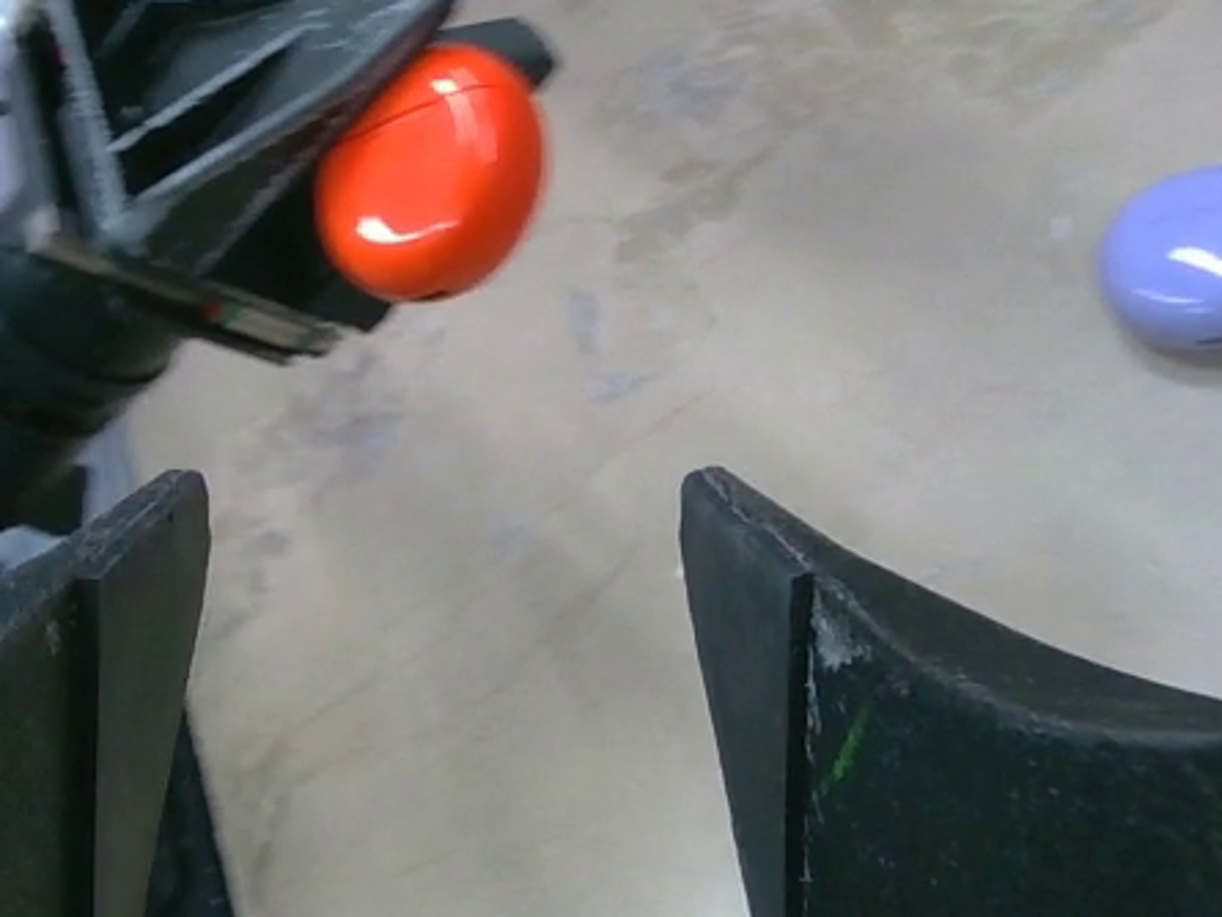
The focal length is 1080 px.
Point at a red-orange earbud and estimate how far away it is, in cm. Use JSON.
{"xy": [429, 182], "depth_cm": 19.1}
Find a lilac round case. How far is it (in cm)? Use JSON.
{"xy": [1206, 262], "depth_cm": 26.1}
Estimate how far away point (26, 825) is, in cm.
8.4
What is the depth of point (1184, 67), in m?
0.311
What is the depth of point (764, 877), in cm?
10.8
